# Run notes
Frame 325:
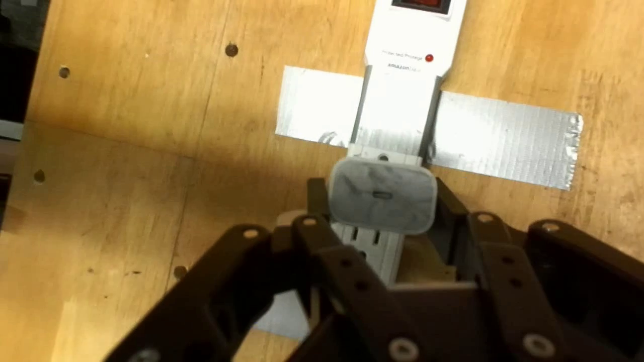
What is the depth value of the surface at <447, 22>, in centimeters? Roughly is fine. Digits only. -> 21
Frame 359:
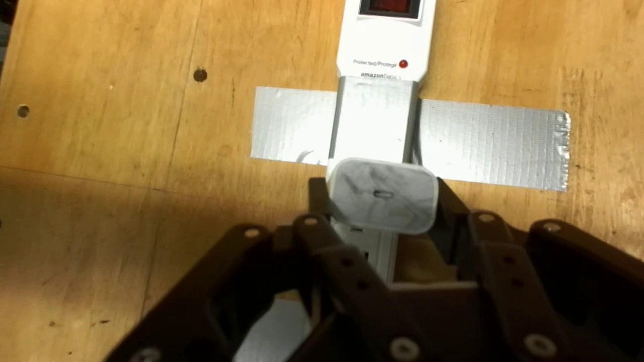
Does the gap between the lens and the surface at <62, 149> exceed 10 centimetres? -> Yes
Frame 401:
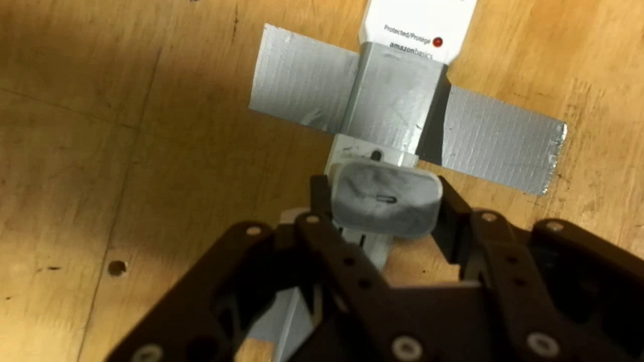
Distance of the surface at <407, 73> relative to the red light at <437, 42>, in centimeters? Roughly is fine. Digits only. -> 2
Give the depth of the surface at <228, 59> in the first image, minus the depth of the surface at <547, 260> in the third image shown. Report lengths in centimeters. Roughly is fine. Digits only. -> 15
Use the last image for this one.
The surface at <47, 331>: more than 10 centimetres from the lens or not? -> Yes
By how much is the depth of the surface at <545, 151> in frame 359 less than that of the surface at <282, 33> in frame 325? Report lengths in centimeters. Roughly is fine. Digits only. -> 4
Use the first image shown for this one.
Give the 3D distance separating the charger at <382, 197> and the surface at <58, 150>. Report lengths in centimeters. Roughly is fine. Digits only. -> 26
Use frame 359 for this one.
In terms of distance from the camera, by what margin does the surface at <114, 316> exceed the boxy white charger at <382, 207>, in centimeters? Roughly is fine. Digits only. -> 9
